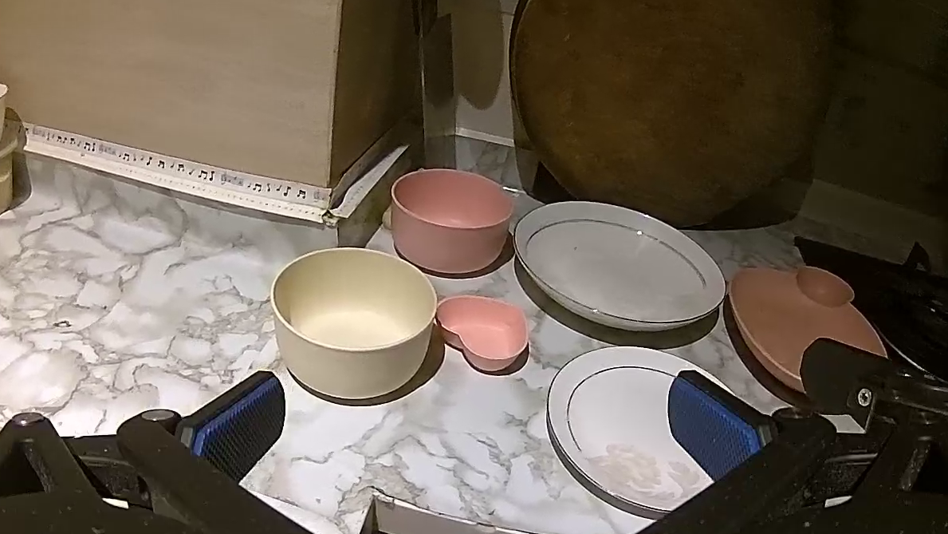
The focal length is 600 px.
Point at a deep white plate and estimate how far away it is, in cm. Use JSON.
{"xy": [615, 264], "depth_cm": 59.6}
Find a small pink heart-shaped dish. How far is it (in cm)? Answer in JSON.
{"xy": [484, 331], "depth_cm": 46.8}
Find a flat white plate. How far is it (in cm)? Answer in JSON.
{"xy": [611, 433], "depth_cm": 38.4}
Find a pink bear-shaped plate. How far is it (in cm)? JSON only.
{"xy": [799, 325], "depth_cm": 52.8}
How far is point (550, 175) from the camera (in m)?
0.68
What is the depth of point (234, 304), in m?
0.45
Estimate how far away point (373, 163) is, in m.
0.57
